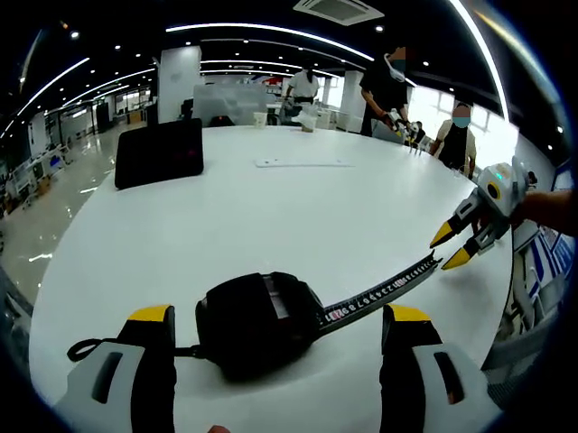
what is distance of pixel (321,195) to the camera
Answer in a sentence. The camera is 388 millimeters from pixel (321,195).
In three-dimensional space, how far apart are pixel (167,96) and pixel (197,101)? Tell me briefly. Roughly 3607 millimeters in a straight line.
What is the distance between the camera and pixel (397,155)? Answer in a sentence. Pixel (397,155) sits about 929 millimeters away.
